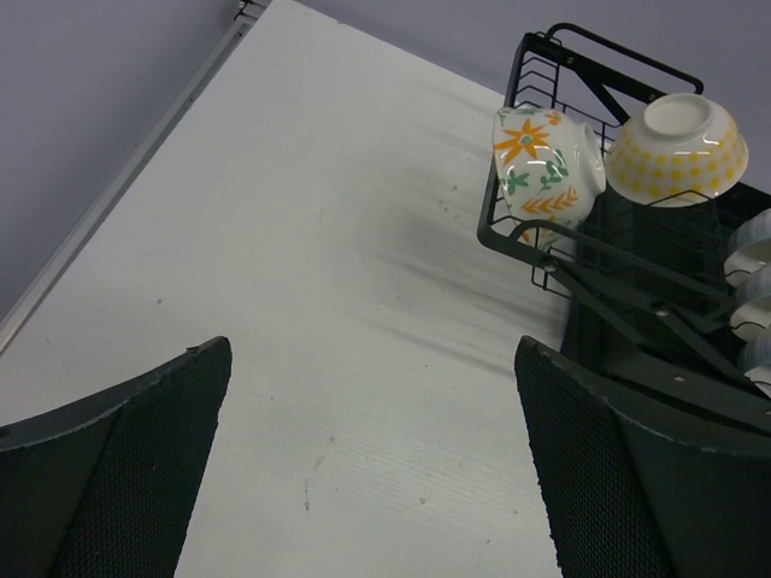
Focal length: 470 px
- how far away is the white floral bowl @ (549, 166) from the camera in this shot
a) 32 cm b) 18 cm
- a)
